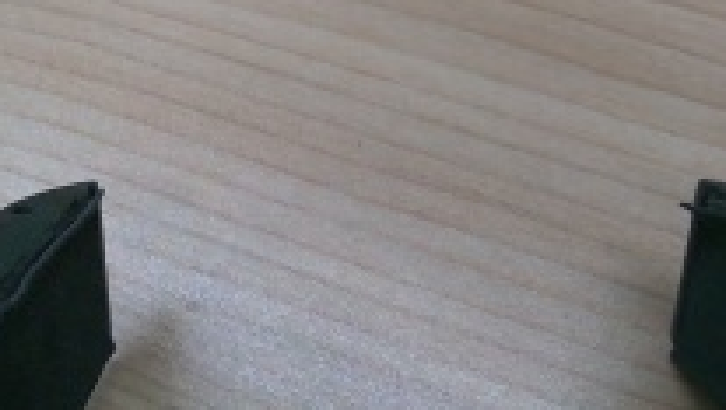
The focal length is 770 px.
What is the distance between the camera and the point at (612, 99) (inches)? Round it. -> 5 inches
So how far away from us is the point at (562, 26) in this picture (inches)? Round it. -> 5 inches
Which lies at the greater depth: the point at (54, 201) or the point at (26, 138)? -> the point at (26, 138)
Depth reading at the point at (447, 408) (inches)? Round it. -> 4 inches
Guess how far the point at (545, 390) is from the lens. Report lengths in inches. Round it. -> 4 inches
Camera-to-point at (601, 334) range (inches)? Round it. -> 4 inches
